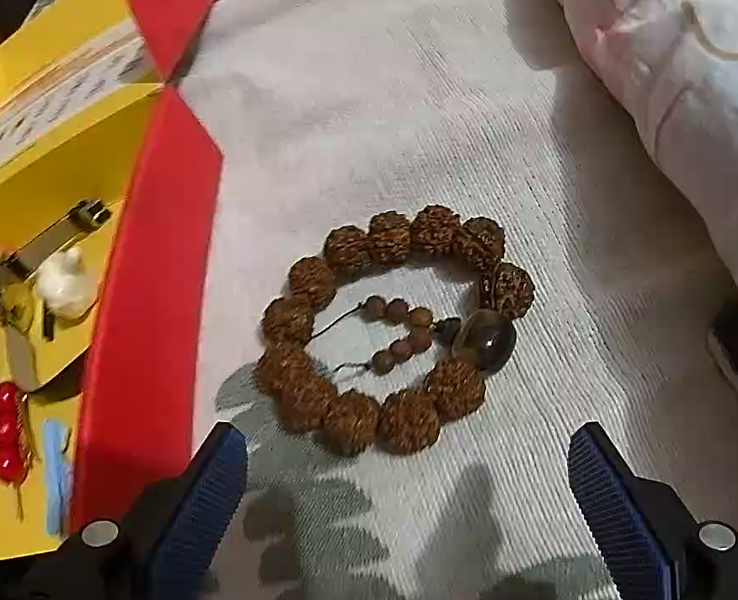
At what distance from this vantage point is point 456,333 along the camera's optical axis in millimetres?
179

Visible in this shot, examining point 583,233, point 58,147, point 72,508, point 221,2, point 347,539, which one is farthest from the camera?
point 221,2

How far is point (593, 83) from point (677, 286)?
0.302 feet

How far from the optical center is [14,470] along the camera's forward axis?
194mm

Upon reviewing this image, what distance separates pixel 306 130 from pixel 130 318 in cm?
12.7

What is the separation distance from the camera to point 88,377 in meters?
0.143

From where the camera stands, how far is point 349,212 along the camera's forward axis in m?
0.213

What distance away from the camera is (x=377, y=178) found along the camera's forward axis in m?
0.214

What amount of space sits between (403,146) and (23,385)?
0.207m

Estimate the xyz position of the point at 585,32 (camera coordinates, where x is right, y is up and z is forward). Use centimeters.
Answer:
(8.7, 11.0, 18.0)

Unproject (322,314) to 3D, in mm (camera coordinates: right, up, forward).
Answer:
(-18, -6, 198)

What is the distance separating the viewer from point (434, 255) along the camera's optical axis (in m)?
0.193

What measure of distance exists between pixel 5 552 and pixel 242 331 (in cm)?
17.5

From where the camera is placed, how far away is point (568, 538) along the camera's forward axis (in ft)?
0.456

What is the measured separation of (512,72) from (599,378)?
0.140 meters

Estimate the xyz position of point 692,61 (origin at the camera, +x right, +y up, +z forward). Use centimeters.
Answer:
(9.9, 7.4, 12.7)

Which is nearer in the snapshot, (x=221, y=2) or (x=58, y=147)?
(x=58, y=147)

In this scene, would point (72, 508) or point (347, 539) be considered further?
point (347, 539)

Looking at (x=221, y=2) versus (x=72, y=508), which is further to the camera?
(x=221, y=2)

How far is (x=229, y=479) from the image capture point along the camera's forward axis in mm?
103

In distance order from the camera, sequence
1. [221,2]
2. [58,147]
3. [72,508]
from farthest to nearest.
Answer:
[221,2] > [58,147] > [72,508]

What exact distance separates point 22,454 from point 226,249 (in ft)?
0.465

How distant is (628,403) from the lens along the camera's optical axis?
0.500 feet
